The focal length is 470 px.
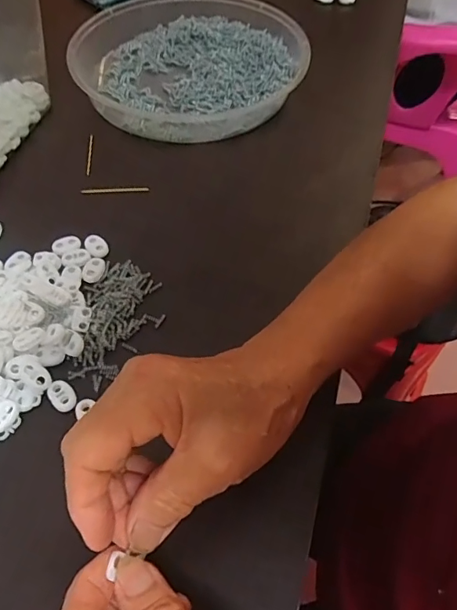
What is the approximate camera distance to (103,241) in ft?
1.217

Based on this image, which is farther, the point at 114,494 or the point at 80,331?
the point at 80,331

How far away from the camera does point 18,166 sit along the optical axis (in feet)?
1.428

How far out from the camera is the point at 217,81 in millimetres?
493

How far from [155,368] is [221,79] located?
39.8cm

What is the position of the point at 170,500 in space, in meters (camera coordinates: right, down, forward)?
(-0.025, 0.082, 0.192)

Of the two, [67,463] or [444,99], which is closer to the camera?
[67,463]

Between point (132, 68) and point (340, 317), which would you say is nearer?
point (340, 317)

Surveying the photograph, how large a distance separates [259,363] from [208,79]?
38.4 cm

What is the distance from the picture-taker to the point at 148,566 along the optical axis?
195 mm

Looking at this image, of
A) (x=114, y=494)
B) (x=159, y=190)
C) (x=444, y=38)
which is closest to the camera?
(x=114, y=494)

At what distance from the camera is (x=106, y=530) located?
190 mm

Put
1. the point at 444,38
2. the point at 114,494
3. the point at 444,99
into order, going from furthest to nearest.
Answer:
1. the point at 444,99
2. the point at 444,38
3. the point at 114,494

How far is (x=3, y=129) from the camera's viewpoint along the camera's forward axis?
1.422 ft

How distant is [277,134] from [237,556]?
0.372 metres

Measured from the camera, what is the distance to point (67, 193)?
1.367 feet

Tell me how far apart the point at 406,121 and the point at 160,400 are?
102.3 centimetres

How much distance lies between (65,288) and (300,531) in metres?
0.250

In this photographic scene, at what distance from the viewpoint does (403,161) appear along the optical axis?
154.7 cm

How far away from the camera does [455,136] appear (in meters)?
1.085

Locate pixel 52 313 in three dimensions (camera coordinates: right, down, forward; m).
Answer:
(-0.121, 0.006, 0.316)

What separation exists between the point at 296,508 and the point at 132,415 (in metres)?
0.228

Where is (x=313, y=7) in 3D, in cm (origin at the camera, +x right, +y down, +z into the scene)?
(10.3, -36.7, 62.7)
